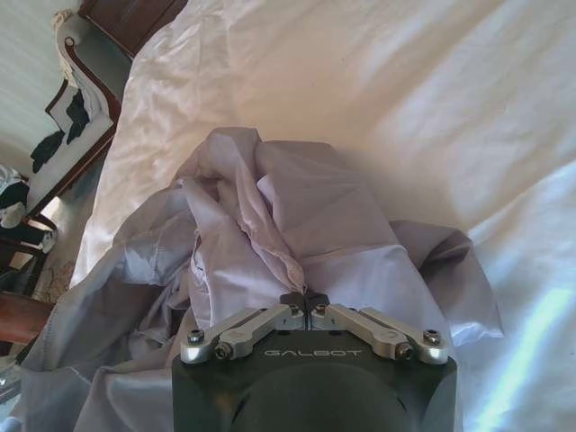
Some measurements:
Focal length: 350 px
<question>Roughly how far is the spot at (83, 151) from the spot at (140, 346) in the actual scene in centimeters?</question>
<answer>The actual distance between the spot at (83, 151) and the spot at (140, 346) is close to 319.2 cm.</answer>
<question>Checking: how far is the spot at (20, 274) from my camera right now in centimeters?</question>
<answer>From the lens, the spot at (20, 274) is about 331.4 cm away.</answer>
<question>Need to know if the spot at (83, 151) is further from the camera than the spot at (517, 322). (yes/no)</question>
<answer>yes</answer>
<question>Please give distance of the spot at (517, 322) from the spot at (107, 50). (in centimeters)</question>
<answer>From the spot at (517, 322) to the spot at (107, 50) it is 345.3 cm.</answer>
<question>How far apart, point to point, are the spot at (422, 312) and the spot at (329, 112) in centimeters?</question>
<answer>The actual distance between the spot at (422, 312) and the spot at (329, 112) is close to 30.0 cm.</answer>
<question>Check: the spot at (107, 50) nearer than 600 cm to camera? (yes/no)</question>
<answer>yes</answer>
